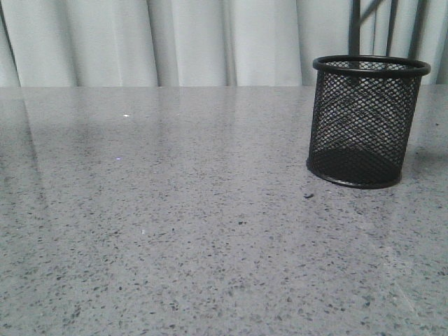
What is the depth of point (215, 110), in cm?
69.6
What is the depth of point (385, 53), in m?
0.68
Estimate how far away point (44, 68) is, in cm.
65.6
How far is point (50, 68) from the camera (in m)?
0.66
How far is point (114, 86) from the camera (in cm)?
71.0
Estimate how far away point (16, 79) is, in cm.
66.6
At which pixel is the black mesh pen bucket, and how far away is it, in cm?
(363, 105), 26.1 cm
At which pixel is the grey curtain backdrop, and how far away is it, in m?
(43, 43), 0.637 m
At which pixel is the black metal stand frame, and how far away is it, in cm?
(356, 18), 74.3 cm
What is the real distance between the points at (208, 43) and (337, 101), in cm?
43.1
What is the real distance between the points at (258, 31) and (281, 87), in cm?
11.0
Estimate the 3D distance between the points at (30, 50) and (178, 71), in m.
0.28
